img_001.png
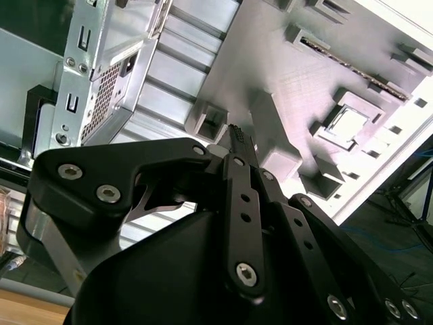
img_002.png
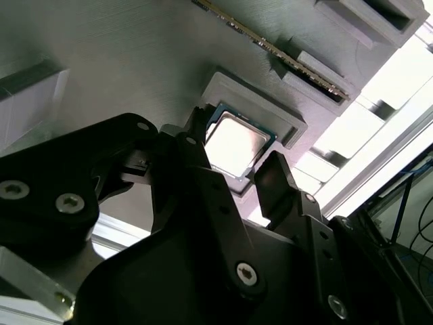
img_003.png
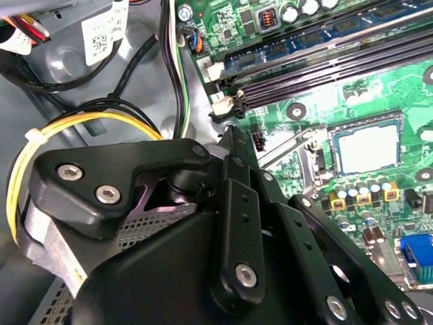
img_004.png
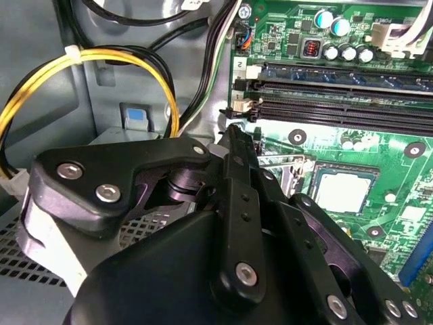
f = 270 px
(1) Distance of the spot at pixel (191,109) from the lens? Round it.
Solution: The camera is 17 centimeters from the spot at pixel (191,109).
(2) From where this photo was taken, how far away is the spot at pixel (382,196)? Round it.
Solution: The camera is 19 centimeters from the spot at pixel (382,196).
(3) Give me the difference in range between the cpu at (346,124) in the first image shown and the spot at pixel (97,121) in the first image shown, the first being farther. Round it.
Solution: Around 6 centimeters, I think.
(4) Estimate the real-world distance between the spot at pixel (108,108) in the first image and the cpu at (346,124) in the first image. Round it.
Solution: It comes to 27 centimeters.
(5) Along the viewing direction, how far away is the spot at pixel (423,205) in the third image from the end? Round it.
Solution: Somewhere near 113 centimeters.
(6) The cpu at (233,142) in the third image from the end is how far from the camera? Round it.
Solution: 15 centimeters.
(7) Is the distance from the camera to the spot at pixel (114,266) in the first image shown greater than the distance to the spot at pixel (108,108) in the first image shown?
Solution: nope
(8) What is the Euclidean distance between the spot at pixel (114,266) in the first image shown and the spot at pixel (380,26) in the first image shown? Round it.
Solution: Somewhere around 33 centimeters.
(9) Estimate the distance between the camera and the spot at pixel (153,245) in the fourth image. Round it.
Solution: Looks like 7 centimeters.
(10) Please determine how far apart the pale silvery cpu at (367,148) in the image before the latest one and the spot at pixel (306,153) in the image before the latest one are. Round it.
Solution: Somewhere around 4 centimeters.
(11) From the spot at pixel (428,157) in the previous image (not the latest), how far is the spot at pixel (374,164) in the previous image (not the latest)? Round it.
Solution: Around 4 centimeters, point to point.
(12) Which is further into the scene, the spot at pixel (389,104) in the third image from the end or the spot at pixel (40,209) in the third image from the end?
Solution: Probably the spot at pixel (389,104) in the third image from the end.
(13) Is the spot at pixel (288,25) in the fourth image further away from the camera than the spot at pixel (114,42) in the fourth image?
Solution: nope
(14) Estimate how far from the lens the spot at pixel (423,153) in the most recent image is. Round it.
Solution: About 17 centimeters.
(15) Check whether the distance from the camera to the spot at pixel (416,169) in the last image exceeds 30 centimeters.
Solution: nope
